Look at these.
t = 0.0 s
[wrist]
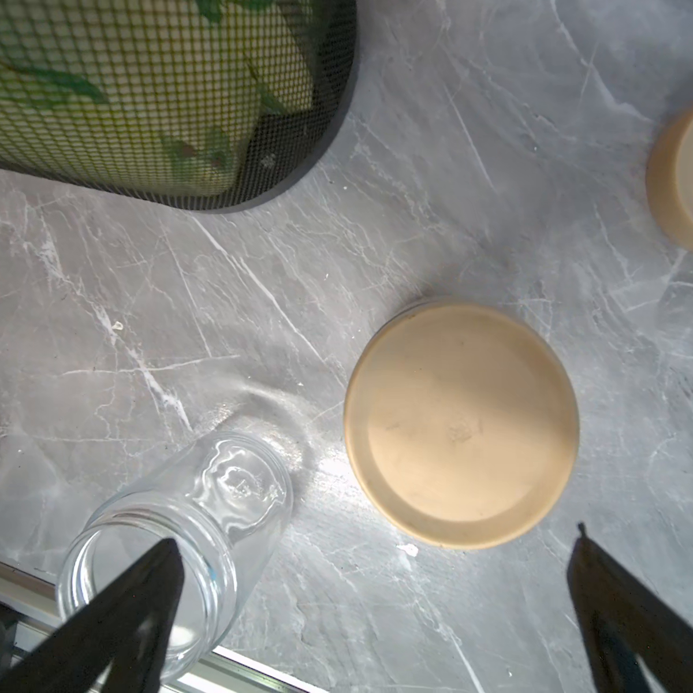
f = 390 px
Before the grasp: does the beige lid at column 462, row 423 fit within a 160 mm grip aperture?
yep
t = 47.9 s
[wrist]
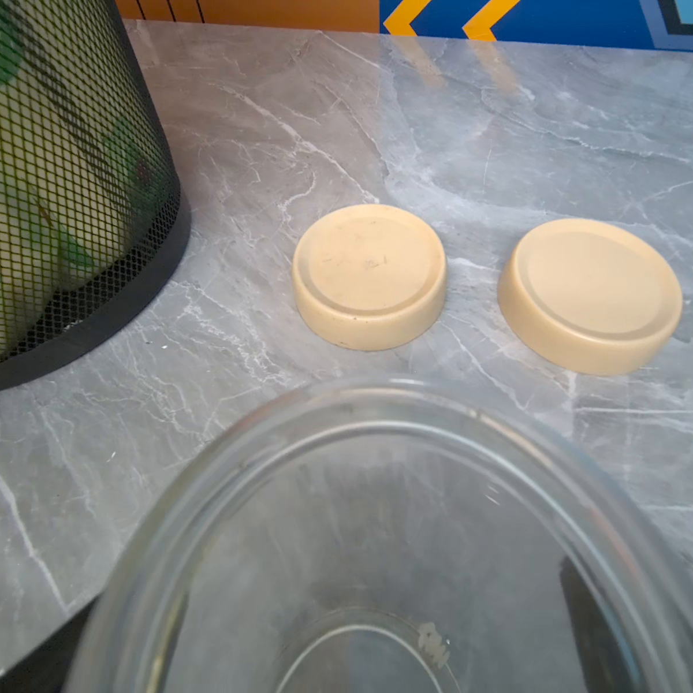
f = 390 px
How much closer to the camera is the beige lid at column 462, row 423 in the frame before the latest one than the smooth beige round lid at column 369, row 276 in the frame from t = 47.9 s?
63 mm
